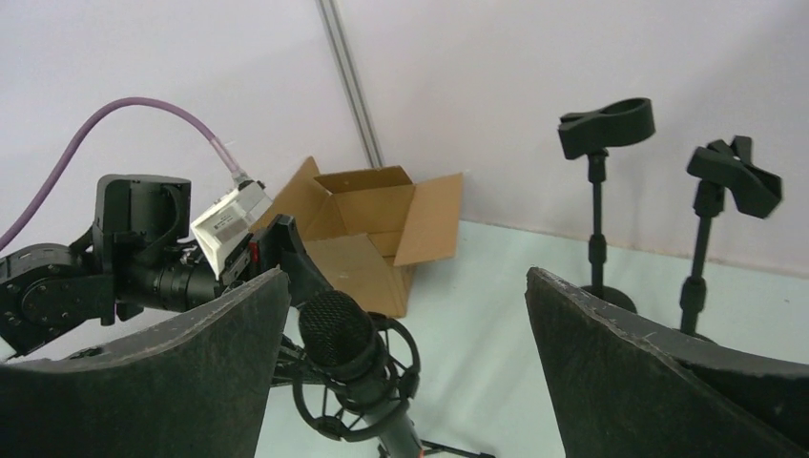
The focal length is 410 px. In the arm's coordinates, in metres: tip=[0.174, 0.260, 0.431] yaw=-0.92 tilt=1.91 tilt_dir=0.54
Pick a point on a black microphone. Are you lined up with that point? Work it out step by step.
Black microphone: pixel (343, 345)
Spot straight below the gripper: below the image
Offset right in the image ≈ -0.072 m
Offset up in the image ≈ 0.074 m
Image right, in the arm's axes = (cos(yaw), sin(yaw)) = (cos(-0.92), sin(-0.92)) = (0.606, -0.796)
Image up, in the arm's axes = (-sin(yaw), cos(yaw)) = (0.796, 0.606)
Move = offset right × image right + offset up × image up = -0.072 × (0.606, -0.796) + 0.074 × (0.796, 0.606) = (0.015, 0.102) m
New position = tip + move = (0.174, 0.260) + (0.015, 0.102) = (0.189, 0.362) m
Length of the move = √(0.015² + 0.102²) = 0.103 m
Lined up (within 0.02 m)? 0.103 ≥ 0.02, so no
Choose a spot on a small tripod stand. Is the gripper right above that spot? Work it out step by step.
Small tripod stand: pixel (613, 126)
Spot straight below the gripper: below the image
Offset right in the image ≈ 0.206 m
Offset up in the image ≈ 0.323 m
Image right, in the arm's axes = (cos(yaw), sin(yaw)) = (cos(-0.92), sin(-0.92)) = (0.606, -0.796)
Image up, in the arm's axes = (-sin(yaw), cos(yaw)) = (0.796, 0.606)
Move = offset right × image right + offset up × image up = 0.206 × (0.606, -0.796) + 0.323 × (0.796, 0.606) = (0.382, 0.032) m
New position = tip + move = (0.174, 0.260) + (0.382, 0.032) = (0.556, 0.292) m
Length of the move = √(0.382² + 0.032²) = 0.383 m
Lined up (within 0.02 m)? 0.383 ≥ 0.02, so no
